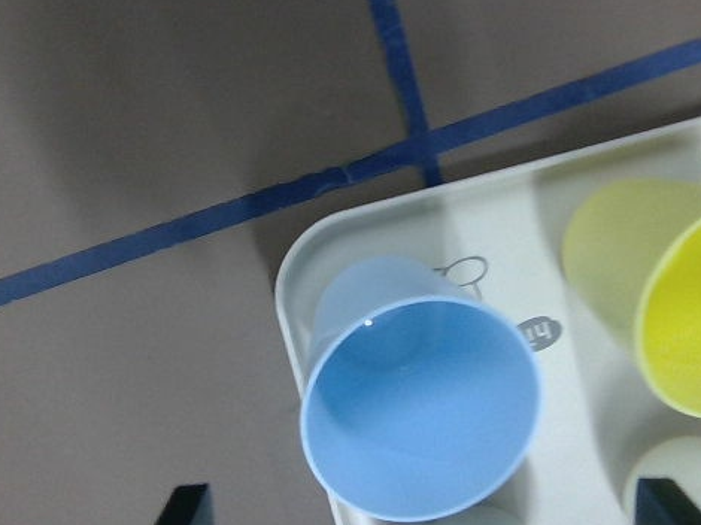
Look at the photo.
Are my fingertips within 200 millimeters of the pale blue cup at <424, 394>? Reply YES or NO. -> YES.
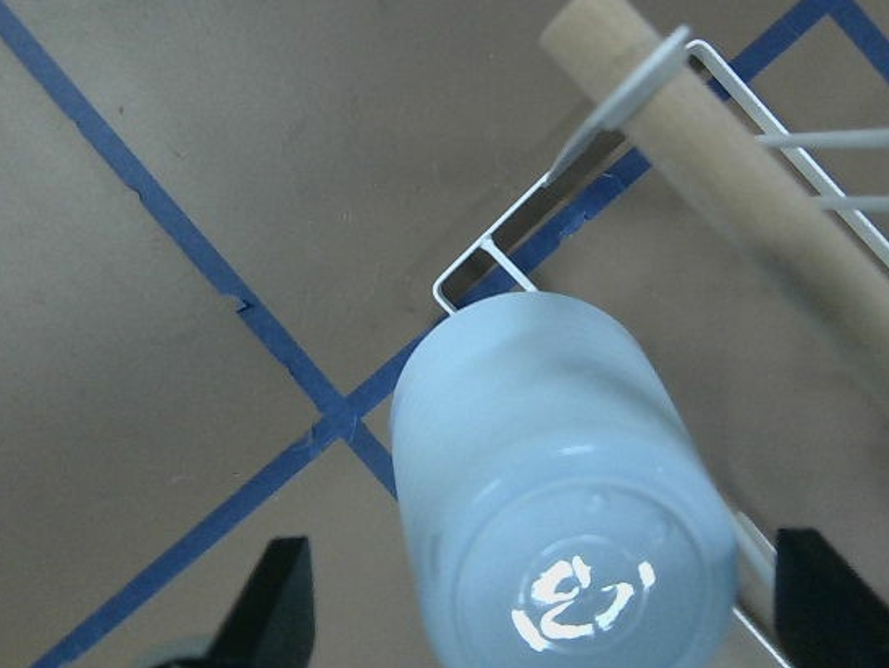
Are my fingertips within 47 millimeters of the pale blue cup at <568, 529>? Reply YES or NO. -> YES.
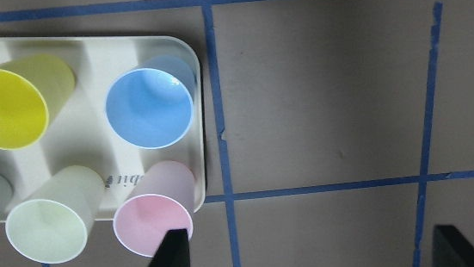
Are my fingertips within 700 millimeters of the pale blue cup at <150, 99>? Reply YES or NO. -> YES.
